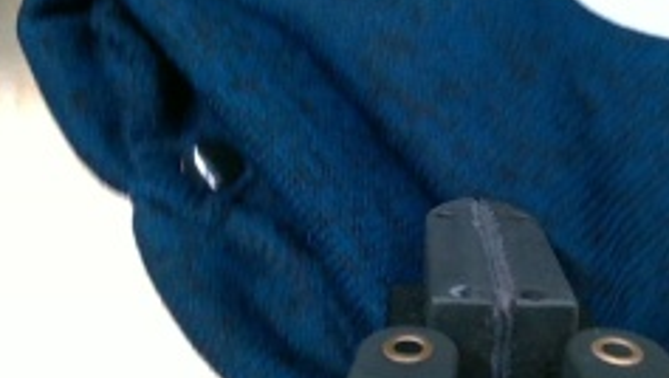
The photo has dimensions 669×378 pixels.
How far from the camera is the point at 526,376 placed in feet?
0.25

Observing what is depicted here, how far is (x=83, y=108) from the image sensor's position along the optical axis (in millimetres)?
184

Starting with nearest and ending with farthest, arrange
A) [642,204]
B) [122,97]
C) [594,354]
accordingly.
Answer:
[594,354] < [642,204] < [122,97]

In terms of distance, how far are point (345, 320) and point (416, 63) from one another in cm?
7.1

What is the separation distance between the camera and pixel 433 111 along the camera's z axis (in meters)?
0.15

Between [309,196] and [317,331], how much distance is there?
2.8cm

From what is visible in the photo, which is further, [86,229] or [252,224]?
[86,229]

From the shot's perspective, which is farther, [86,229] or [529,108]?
[86,229]

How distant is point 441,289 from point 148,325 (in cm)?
10.5

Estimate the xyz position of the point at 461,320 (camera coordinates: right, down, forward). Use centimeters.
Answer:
(1.6, 1.7, 7.7)

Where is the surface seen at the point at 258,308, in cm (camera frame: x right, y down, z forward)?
(-1.6, 2.6, 13.6)

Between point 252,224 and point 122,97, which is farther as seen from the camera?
point 122,97

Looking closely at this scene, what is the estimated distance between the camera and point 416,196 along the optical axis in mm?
141

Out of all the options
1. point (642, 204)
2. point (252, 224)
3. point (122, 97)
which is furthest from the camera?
point (122, 97)

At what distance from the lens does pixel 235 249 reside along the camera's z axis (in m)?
0.15

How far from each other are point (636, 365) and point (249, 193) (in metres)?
0.11

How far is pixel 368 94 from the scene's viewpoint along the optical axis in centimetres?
15.7

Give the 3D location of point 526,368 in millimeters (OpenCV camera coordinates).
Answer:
(25, 23, 76)

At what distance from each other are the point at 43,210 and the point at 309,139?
3.64 inches

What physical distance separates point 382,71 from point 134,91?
73mm

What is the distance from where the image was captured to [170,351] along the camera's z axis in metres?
0.16

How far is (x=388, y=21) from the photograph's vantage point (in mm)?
166

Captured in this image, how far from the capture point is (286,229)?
0.469 feet
